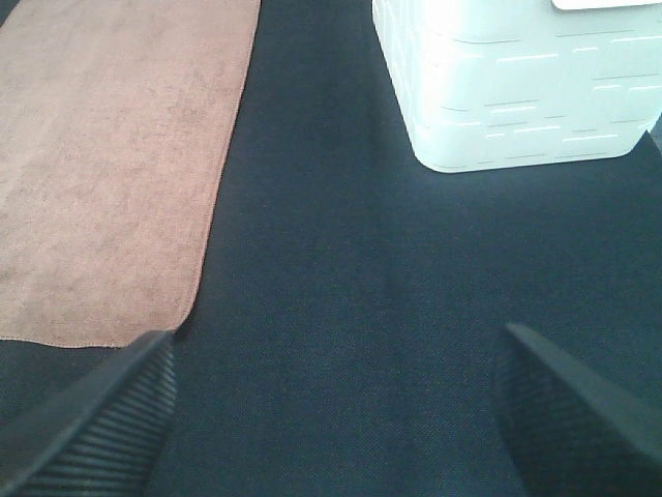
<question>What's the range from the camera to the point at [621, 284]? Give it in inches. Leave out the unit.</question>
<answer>16.3</answer>
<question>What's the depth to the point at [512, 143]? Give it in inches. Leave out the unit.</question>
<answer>18.2</answer>
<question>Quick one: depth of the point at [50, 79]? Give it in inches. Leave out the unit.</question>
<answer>23.5</answer>
